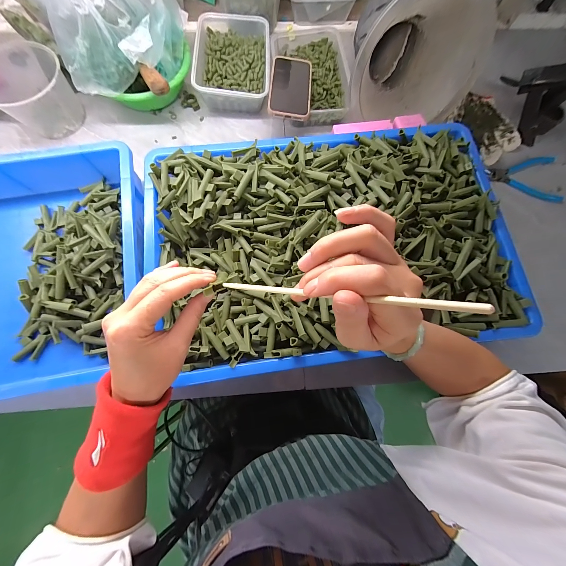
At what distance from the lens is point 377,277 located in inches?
5.33

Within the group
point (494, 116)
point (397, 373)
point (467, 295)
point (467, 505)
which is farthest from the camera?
point (494, 116)

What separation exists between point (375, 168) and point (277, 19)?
54.5 centimetres

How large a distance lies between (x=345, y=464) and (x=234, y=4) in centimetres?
89.2

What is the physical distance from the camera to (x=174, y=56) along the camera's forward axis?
18.55 inches

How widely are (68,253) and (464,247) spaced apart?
0.605m

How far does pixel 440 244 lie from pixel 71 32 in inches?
25.89

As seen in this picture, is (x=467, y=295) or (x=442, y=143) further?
(x=442, y=143)

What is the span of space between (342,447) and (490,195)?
1.502ft

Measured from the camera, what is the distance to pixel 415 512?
20.9 cm

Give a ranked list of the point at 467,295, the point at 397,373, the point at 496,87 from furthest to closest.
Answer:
1. the point at 496,87
2. the point at 397,373
3. the point at 467,295

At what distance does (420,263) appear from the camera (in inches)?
13.24

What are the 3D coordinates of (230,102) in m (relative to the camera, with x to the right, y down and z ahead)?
(-0.108, -0.374, 0.492)

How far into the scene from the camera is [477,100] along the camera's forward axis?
0.550 meters

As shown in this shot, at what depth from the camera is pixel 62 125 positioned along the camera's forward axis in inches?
19.12

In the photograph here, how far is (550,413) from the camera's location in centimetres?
24.6

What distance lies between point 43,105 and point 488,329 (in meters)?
0.884

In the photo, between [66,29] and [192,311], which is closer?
[192,311]

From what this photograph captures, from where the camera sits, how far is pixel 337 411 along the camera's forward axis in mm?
467

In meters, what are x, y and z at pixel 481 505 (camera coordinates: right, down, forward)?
(0.173, 0.194, 0.207)

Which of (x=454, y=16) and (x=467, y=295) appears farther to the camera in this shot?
(x=454, y=16)

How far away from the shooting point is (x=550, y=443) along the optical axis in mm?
209

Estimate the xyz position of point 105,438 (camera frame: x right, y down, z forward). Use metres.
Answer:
(-0.155, 0.136, 0.208)
